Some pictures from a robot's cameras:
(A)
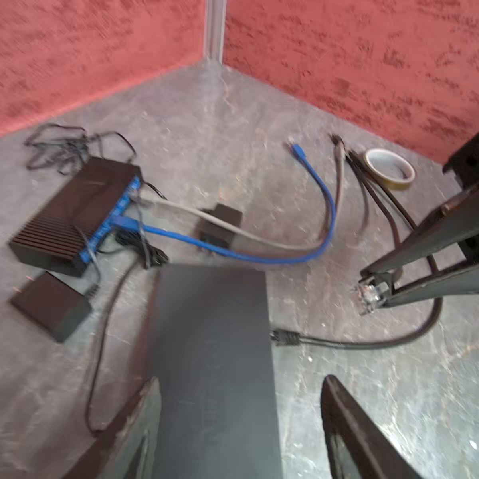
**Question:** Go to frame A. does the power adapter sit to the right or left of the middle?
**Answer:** left

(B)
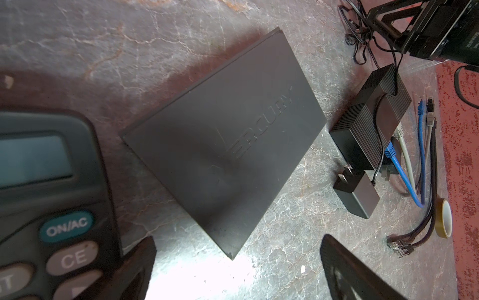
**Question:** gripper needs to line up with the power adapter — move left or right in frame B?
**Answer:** right

